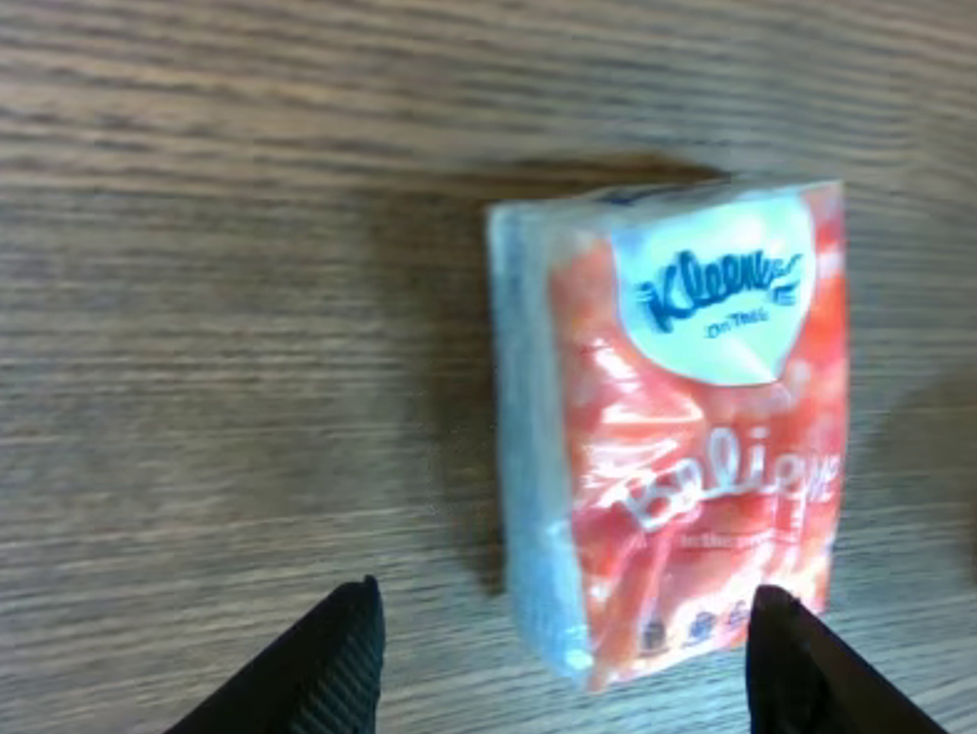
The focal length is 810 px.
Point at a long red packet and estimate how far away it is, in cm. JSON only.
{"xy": [667, 287], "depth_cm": 11.0}
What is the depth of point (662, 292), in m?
0.110
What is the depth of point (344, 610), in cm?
8.2
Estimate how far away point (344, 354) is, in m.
0.122
